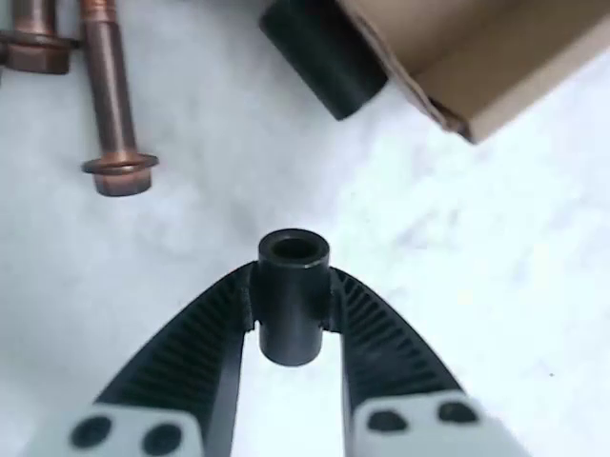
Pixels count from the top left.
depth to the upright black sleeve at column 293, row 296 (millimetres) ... 119
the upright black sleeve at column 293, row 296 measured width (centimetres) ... 2.3
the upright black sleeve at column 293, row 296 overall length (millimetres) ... 42
